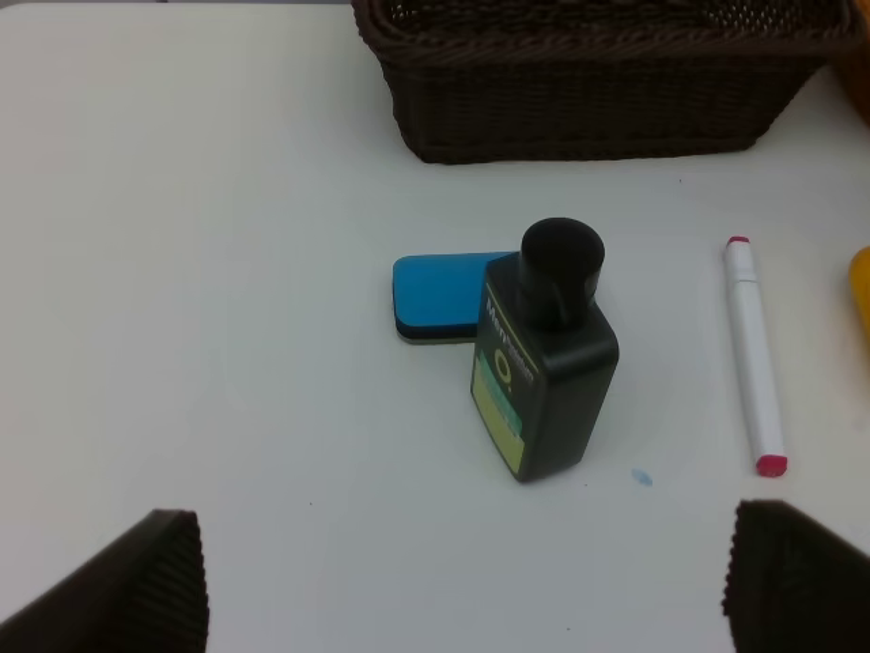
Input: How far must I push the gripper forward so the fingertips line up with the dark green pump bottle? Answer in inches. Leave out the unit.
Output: 7.6
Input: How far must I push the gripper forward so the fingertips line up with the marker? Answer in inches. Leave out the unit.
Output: 13.0
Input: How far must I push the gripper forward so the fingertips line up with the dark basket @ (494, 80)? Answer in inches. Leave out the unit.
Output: 14.6
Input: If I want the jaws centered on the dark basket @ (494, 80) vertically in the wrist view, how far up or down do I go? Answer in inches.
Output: 1.0 up
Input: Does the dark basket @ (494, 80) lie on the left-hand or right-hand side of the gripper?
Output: right
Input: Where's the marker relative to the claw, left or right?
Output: right
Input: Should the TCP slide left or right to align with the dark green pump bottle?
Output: right
